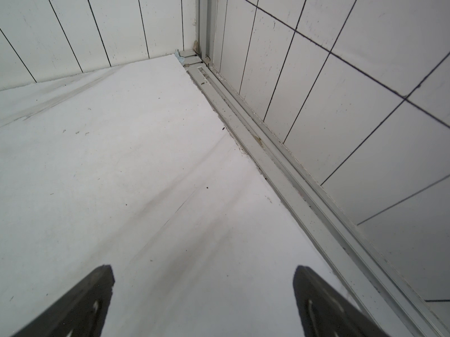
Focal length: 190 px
Measured left/right from the fingertips, the aluminium rail at 277,163 sits 10.1cm to the right.
The gripper's remaining advance to be level with the aluminium rail at 277,163 is 18.0cm.
